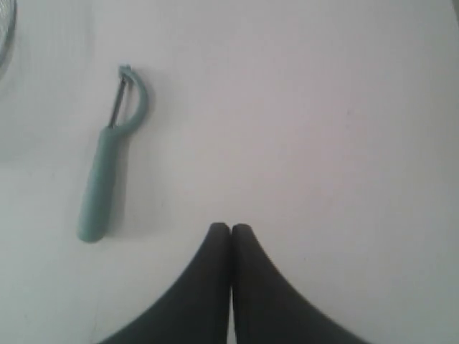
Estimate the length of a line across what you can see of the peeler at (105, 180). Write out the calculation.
Physical size ≈ 15.2 cm
Endpoints: (87, 241), (137, 74)
Size in pixels = √((137 - 87)² + (241 - 74)²) = 174 px
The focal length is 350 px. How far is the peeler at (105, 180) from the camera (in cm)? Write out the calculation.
Depth = focal length · physical size / size in pixels = 350 · 15.2 / 174 = 30.6 cm
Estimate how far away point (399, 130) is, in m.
0.326
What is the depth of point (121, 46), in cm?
33.3
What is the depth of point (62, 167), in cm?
31.0
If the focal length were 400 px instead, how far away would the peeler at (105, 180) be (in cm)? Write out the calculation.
Depth = focal length · physical size / size in pixels = 400 · 15.2 / 174 = 34.9 cm
